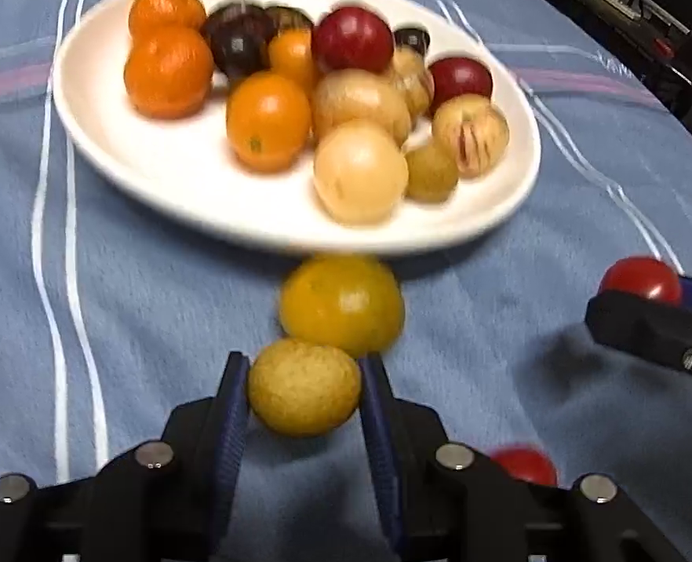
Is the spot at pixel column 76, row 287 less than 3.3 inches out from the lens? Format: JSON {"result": false}
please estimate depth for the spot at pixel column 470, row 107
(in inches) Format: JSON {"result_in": 8.7}
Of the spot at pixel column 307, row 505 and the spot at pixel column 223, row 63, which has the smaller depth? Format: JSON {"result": "spot at pixel column 307, row 505"}
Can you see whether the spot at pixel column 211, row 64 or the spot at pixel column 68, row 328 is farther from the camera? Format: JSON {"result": "spot at pixel column 211, row 64"}
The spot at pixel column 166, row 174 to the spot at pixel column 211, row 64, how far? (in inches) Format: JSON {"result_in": 2.4}
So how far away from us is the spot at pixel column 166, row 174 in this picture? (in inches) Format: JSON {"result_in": 7.5}
